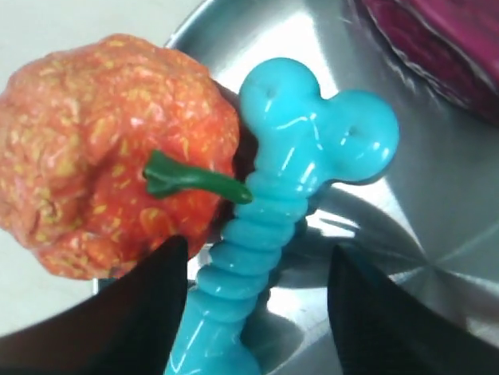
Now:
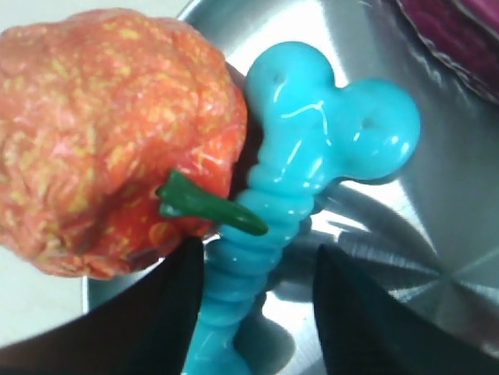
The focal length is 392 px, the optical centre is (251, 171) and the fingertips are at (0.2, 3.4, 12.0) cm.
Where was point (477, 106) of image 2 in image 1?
[448, 110]
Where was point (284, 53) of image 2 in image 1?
[274, 69]
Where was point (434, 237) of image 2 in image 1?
[416, 230]
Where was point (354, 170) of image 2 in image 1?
[343, 172]
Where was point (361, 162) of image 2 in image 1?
[349, 165]
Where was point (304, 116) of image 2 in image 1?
[295, 126]
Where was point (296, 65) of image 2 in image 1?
[286, 79]
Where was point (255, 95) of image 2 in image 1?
[248, 109]
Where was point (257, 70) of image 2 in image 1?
[249, 86]
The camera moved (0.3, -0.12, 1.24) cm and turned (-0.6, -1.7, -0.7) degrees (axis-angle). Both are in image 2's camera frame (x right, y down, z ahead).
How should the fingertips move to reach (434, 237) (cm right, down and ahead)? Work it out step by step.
Same point in image 1: (416, 230)
Lens distortion: small
Without the rotation = (416, 230) rotated by (0.6, 1.7, 0.7) degrees = (429, 229)
Shift in y = 229 - 237 = -8 px, too small to triangulate
Estimated depth ~ 13.0 cm
Right of the camera = (x - centre x) * depth / focal length = (434 - 251) * 13.0 / 392 = 6.1 cm
Down from the camera = (y - centre y) * depth / focal length = (237 - 171) * 13.0 / 392 = 2.2 cm
Offset = (right, down, depth) - fingertips = (6.1, 2.2, 13.0) - (0.2, 3.4, 12.0) = (5.9, -1.2, 1.0) cm
Between the fingers? no
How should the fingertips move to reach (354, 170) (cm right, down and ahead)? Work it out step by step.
Same point in image 1: (343, 172)
Lens distortion: small
Without the rotation = (343, 172) rotated by (0.6, 1.7, 0.7) degrees = (355, 169)
Shift in x = 355 - 354 = 1 px, too small to triangulate
Estimated depth ~ 11.5 cm
Right of the camera = (x - centre x) * depth / focal length = (354 - 251) * 11.5 / 392 = 3.0 cm
Down from the camera = (y - centre y) * depth / focal length = (170 - 171) * 11.5 / 392 = 0.0 cm
Offset = (right, down, depth) - fingertips = (3.0, 0.0, 11.5) - (0.2, 3.4, 12.0) = (2.8, -3.4, -0.5) cm
Between the fingers? no
